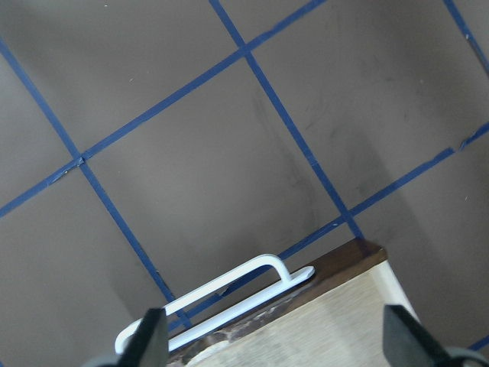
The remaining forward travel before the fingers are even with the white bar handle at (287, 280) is 138 mm.
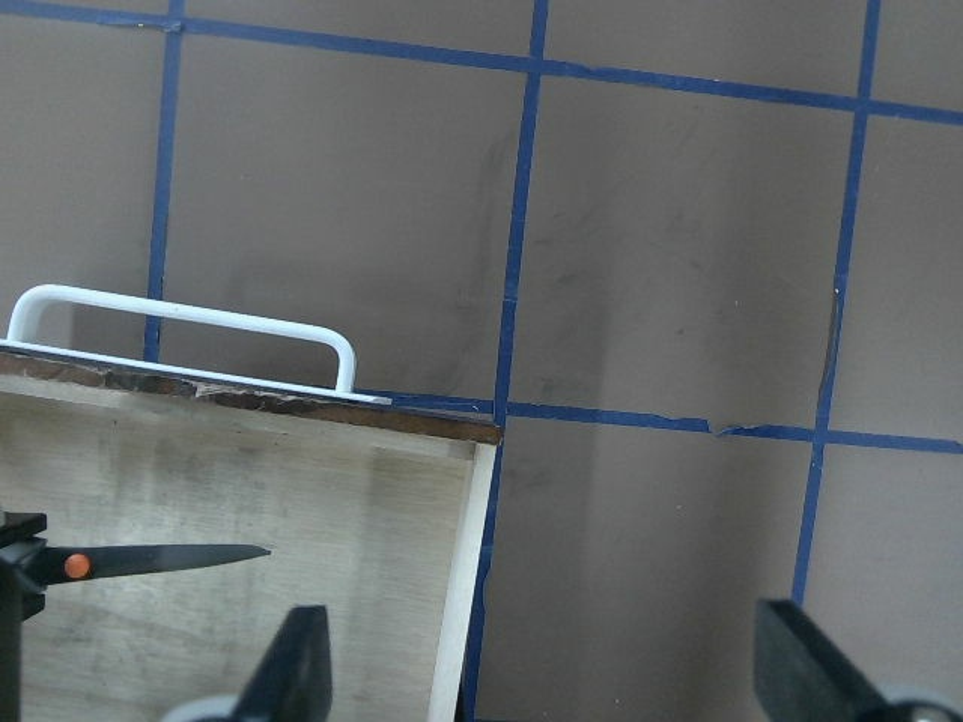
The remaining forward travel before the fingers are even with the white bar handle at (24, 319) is 194 mm.
